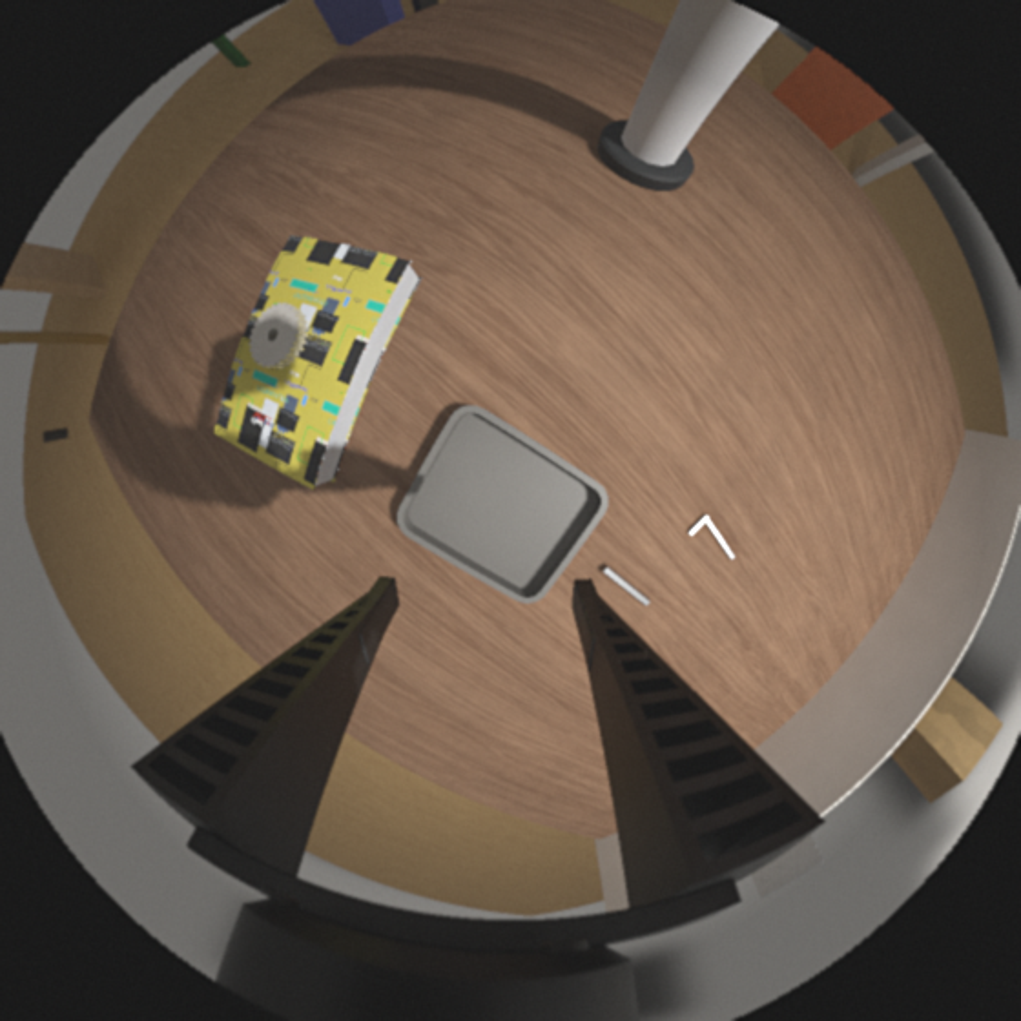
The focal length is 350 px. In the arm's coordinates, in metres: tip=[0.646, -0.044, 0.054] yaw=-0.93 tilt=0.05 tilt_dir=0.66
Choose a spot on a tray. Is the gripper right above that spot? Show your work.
Tray: pixel (500, 505)
Spot straight below the gripper: (499, 504)
Offset right in the picture ≈ 0.001 m
Offset up in the picture ≈ -0.001 m
Picture right, in the arm's axes = (cos(yaw), sin(yaw)) = (cos(-0.93), sin(-0.93)) = (0.598, -0.802)
Picture up, in the arm's axes = (-sin(yaw), cos(yaw)) = (0.802, 0.598)
Move = offset right · picture right + offset up · picture up = 0.001 · (0.598, -0.802) + (-0.001) · (0.802, 0.598) = (0.000, -0.001) m
Goal = tip + move = (0.646, -0.044) + (0.000, -0.001) = (0.646, -0.045) m
Distance to move = √(0.000² + (-0.001)²) = 0.001 m
Lined up (within 0.02 m)? 0.001 < 0.02, so yes
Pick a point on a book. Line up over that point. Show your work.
Book: pixel (330, 363)
Spot straight below the gripper: (499, 504)
Offset right in the picture ≈ -0.119 m
Offset up in the picture ≈ 0.112 m
Picture right, in the arm's axes = (cos(yaw), sin(yaw)) = (cos(-0.93), sin(-0.93)) = (0.598, -0.802)
Picture up, in the arm's axes = (-sin(yaw), cos(yaw)) = (0.802, 0.598)
Move = offset right · picture right + offset up · picture up = -0.119 · (0.598, -0.802) + 0.112 · (0.802, 0.598) = (0.019, 0.162) m
Goal = tip + move = (0.646, -0.044) + (0.019, 0.162) = (0.665, 0.118) m
Distance to move = √(0.019² + 0.162²) = 0.163 m
Lined up already (within 0.02 m)? 0.163 ≥ 0.02, so no
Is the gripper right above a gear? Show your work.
Gear: pixel (287, 338)
Spot straight below the gripper: (499, 504)
Offset right in the picture ≈ -0.151 m
Offset up in the picture ≈ 0.135 m
Picture right, in the arm's axes = (cos(yaw), sin(yaw)) = (cos(-0.93), sin(-0.93)) = (0.598, -0.802)
Picture up, in the arm's axes = (-sin(yaw), cos(yaw)) = (0.802, 0.598)
Move = offset right · picture right + offset up · picture up = -0.151 · (0.598, -0.802) + 0.135 · (0.802, 0.598) = (0.018, 0.202) m
Goal = tip + move = (0.646, -0.044) + (0.018, 0.202) = (0.664, 0.158) m
Distance to move = √(0.018² + 0.202²) = 0.203 m
Lined up (within 0.02 m)? 0.203 ≥ 0.02, so no
